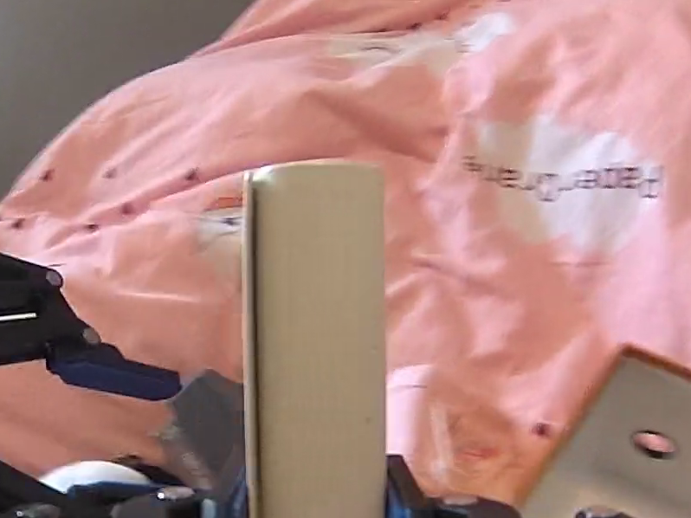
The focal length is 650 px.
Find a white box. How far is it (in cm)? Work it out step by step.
Position in the image: (315, 391)
Endpoints: (244, 397), (384, 395)
Size in pixels = √((384 − 244)² + (397 − 395)²) = 140 px
Real size ≈ 2.6 cm
Depth = focal length × real size / size in pixels = 650 × 2.6 / 140 = 12.1 cm
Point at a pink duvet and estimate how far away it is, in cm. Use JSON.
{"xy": [634, 96], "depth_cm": 47.2}
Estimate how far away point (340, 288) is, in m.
0.120
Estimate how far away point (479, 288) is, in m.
0.473
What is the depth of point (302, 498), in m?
0.121
